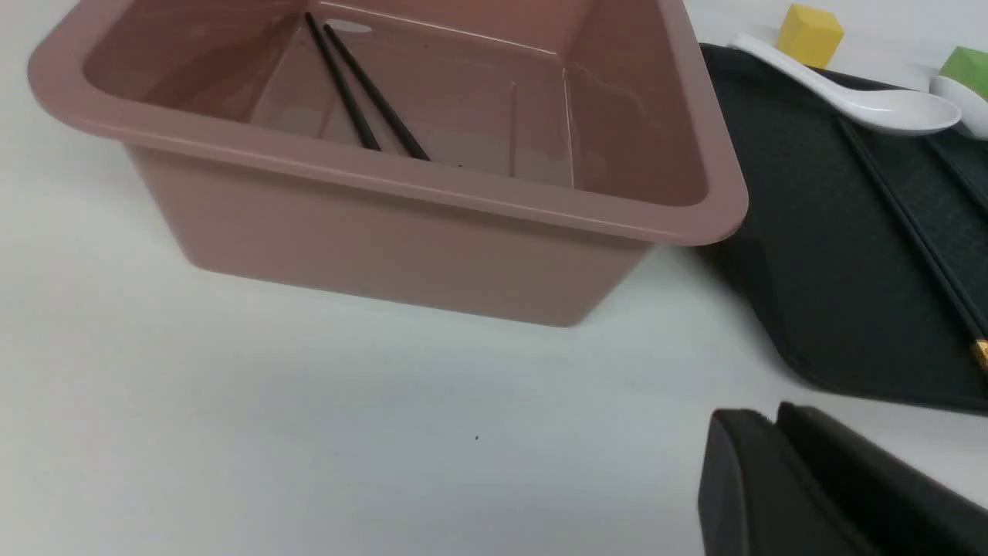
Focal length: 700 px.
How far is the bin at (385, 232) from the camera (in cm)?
23.3
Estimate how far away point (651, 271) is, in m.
0.344
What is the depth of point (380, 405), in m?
0.255
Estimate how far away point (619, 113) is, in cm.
35.4
